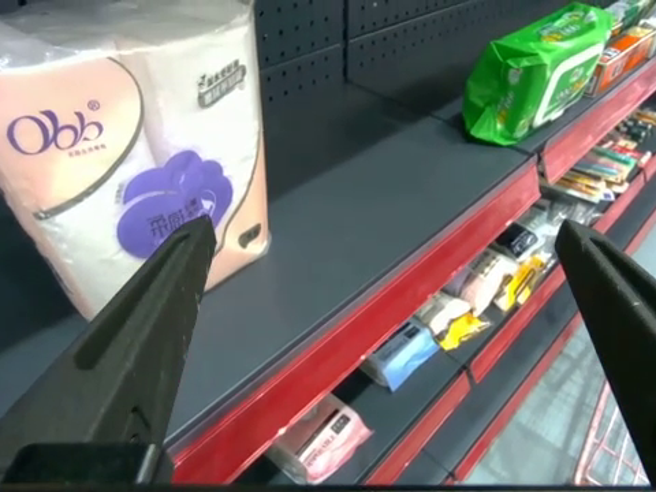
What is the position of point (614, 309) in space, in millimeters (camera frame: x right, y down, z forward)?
(63, 14, 95)

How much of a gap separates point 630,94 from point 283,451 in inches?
28.65

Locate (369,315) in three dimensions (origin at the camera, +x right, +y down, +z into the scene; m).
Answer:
(0.033, 0.055, 0.354)

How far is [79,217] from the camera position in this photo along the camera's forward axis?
26.7cm

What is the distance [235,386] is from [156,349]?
0.222 m

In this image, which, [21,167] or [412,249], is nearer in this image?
[21,167]

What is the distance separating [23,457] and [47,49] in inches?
8.50

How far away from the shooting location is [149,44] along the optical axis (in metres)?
0.240

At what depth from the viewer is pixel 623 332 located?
92 millimetres

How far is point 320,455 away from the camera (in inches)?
25.36

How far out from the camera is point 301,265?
379mm

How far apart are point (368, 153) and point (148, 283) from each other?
1.407 ft

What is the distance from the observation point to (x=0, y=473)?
65mm

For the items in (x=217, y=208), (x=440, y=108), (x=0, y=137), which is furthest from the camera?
(x=440, y=108)

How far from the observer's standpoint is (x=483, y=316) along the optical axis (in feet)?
2.778

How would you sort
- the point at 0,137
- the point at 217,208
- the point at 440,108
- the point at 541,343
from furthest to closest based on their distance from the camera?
the point at 541,343, the point at 440,108, the point at 217,208, the point at 0,137

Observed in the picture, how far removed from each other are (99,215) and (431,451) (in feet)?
3.288

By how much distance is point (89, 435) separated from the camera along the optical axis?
69 millimetres

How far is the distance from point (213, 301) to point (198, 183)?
0.336ft

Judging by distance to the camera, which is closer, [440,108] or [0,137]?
[0,137]

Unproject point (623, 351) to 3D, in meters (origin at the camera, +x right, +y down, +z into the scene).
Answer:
(0.063, 0.023, 0.092)

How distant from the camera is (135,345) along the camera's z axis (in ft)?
0.282
